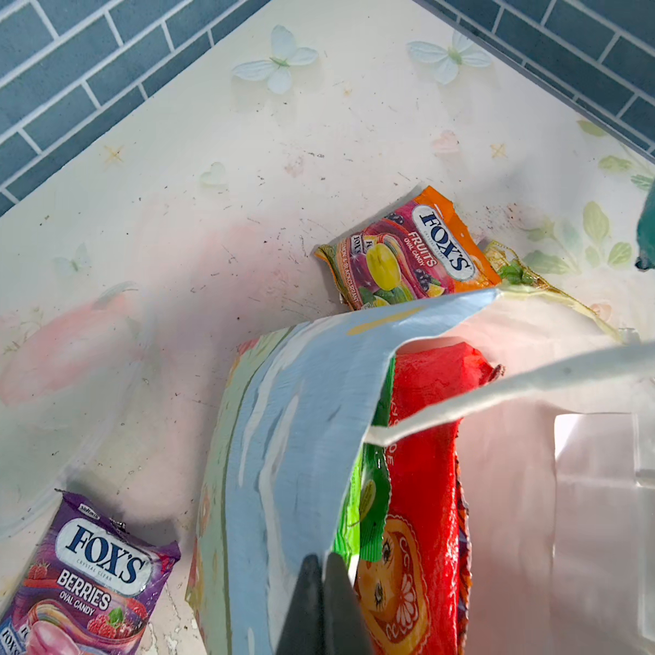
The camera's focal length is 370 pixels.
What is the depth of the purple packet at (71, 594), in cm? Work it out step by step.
Physical size ≈ 12.0 cm
Edges: (26, 572), (143, 630)
Apparent size = sqrt((143 - 26)^2 + (630 - 572)^2) = 131 px
Depth = focal length * physical size / apparent size = 370 * 12.0 / 131 = 33.9 cm
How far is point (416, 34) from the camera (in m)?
0.508
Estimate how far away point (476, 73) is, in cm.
48.9
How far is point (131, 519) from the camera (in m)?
0.361
